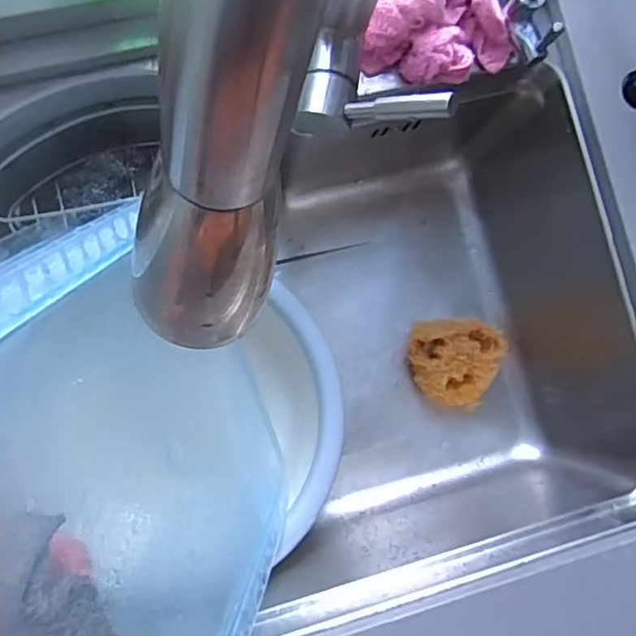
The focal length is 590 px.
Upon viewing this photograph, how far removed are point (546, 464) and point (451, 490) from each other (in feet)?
0.34

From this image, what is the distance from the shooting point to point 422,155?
0.68m

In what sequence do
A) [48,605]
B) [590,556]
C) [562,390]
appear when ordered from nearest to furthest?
[48,605] → [590,556] → [562,390]

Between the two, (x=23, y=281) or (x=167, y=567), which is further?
(x=167, y=567)

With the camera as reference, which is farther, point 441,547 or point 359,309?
point 359,309

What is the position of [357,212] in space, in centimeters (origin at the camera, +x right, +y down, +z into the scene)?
(4.4, -11.8, 67.0)

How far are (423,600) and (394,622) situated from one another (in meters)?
0.03

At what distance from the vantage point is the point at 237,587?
42.9cm

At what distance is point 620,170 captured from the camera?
502 millimetres

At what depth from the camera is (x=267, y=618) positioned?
0.46 m

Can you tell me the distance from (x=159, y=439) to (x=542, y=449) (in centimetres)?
43.0

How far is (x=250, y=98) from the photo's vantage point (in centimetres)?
12.0

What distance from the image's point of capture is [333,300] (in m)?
0.67

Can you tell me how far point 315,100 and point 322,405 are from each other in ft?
0.88

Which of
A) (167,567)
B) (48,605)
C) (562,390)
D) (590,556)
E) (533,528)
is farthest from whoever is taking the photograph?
(562,390)

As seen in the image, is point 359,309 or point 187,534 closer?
point 187,534

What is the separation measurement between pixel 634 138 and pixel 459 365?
264mm

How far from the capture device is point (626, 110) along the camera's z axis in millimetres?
507

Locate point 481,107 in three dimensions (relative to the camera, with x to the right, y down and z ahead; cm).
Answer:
(16.5, -21.2, 61.2)

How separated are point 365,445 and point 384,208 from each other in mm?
268

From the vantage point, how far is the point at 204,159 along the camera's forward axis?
0.14 metres

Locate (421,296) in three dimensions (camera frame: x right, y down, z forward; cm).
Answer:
(11.6, -2.5, 67.6)

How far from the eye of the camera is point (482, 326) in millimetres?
643
